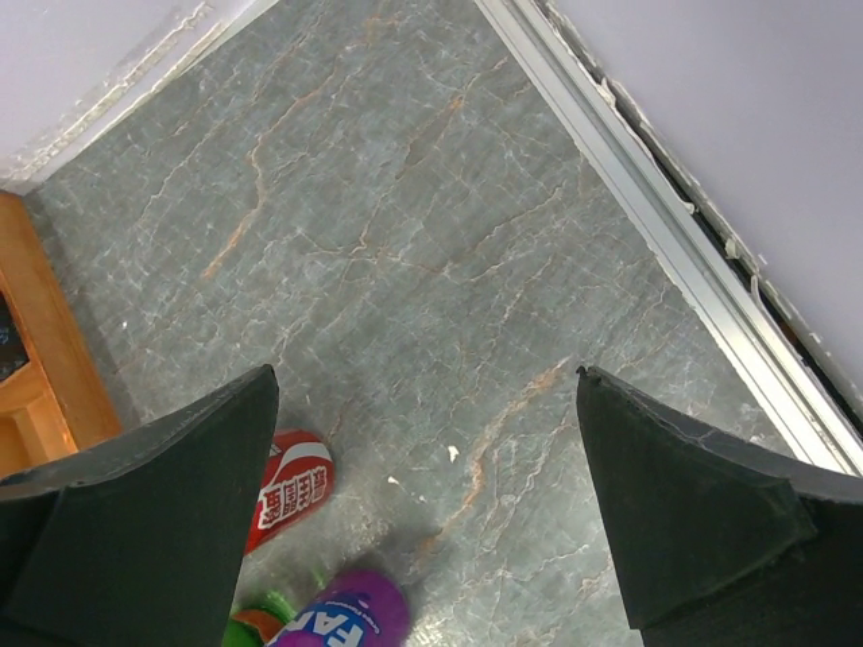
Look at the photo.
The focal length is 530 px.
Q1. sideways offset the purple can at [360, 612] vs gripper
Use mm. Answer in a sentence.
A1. In the left-right direction, the purple can at [360, 612] is displaced from the claw by 39 millimetres to the left.

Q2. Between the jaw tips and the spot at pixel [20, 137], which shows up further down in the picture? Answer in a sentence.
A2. In the picture, the jaw tips appear further down.

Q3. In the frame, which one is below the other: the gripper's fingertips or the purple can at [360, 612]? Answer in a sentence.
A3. The purple can at [360, 612] appears below the gripper's fingertips in the frame.

